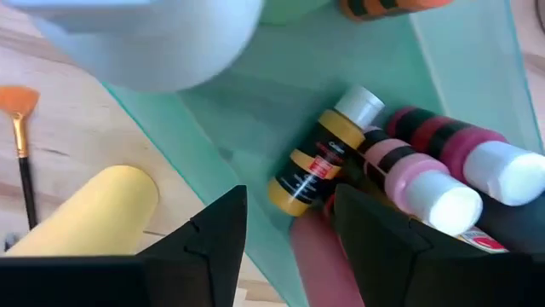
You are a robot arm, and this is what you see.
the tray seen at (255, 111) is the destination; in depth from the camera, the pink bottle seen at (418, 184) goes farther
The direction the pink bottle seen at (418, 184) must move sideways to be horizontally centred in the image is left.
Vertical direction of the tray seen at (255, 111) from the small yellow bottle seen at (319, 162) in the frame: up
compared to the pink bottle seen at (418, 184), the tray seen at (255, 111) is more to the left in this shot.
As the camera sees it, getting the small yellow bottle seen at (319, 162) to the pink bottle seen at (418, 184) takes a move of 1.6 inches right, 0.4 inches down and 1.9 inches back.
